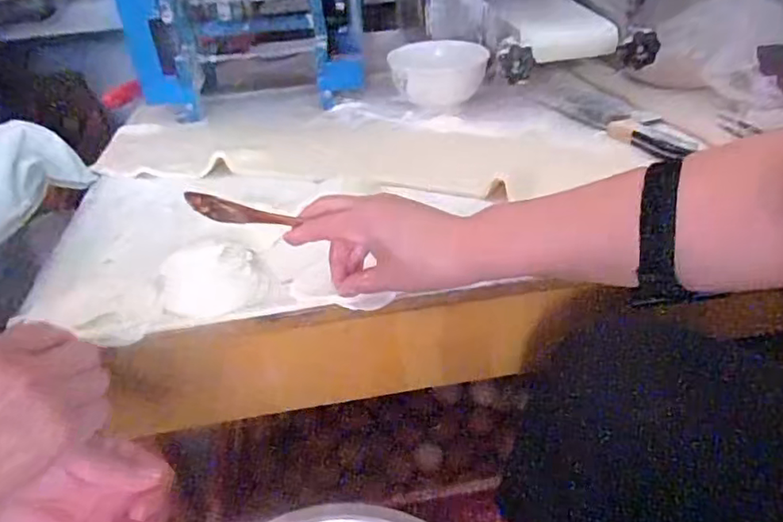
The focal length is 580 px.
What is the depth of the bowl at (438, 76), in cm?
84.7
